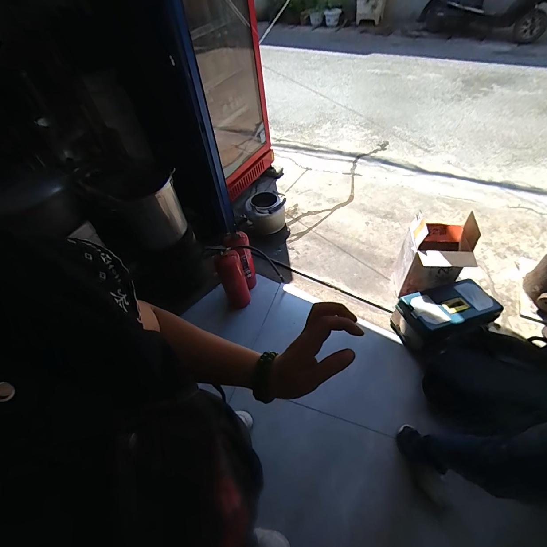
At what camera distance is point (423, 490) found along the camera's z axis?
3.692 ft

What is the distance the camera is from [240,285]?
156.0 centimetres

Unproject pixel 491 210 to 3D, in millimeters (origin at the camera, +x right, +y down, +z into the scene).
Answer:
(1611, -464, 2181)

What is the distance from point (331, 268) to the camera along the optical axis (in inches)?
75.51

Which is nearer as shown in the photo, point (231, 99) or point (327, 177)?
point (231, 99)

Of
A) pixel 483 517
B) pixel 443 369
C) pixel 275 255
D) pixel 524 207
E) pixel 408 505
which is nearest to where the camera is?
pixel 483 517

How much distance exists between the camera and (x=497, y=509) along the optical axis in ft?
3.317

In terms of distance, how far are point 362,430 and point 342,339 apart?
42.6 cm

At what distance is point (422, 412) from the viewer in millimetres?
1322

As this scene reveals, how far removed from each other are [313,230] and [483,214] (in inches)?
48.87

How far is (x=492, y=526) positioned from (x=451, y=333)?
26.62 inches

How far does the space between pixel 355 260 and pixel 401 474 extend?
115.8 centimetres

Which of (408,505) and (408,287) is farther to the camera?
(408,287)

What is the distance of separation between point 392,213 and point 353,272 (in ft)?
2.259

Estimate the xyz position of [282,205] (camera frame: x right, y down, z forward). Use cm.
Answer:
(5.9, -46.7, 202.4)

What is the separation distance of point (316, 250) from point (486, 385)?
1.164 m

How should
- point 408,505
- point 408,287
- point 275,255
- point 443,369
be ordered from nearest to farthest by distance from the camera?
point 408,505 < point 443,369 < point 408,287 < point 275,255

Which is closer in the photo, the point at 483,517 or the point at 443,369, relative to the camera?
the point at 483,517

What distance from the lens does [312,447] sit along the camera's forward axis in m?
1.301

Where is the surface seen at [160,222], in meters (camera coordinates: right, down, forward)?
(-0.530, -0.238, 1.384)

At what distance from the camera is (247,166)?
2.408 meters

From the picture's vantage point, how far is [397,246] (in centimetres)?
202.3

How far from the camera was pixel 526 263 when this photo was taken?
6.114ft
